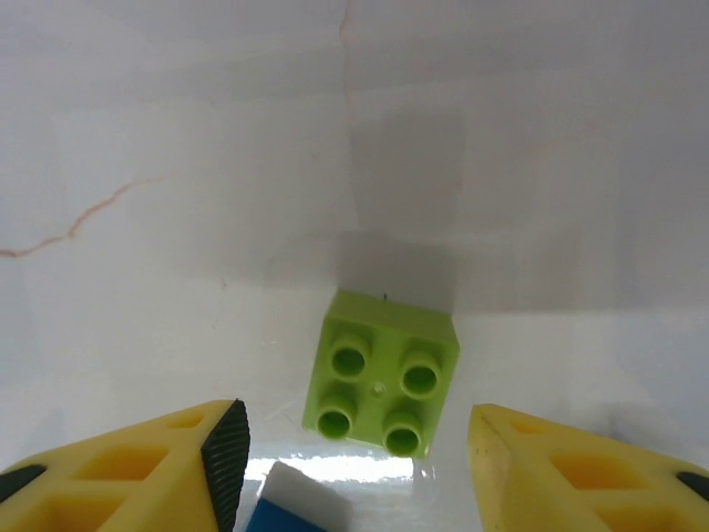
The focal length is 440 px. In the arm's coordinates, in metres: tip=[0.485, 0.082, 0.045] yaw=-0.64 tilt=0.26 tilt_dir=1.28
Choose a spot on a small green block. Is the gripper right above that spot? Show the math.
Small green block: at (388, 354)
Going straight down, the gripper lands at: (361, 403)
Offset right in the image ≈ 0.005 m
Offset up in the image ≈ 0.013 m
Image right, in the arm's axes = (cos(yaw), sin(yaw)) = (cos(-0.64), sin(-0.64)) = (0.802, -0.597)
Image up, in the arm's axes = (-sin(yaw), cos(yaw)) = (0.597, 0.802)
Move = offset right × image right + offset up × image up = 0.005 × (0.802, -0.597) + 0.013 × (0.597, 0.802) = (0.012, 0.007) m
Target = tip + move = (0.485, 0.082) + (0.012, 0.007) = (0.497, 0.089) m
Distance to move = √(0.012² + 0.007²) = 0.014 m
Lined up (within 0.02 m)? 0.014 < 0.02, so yes
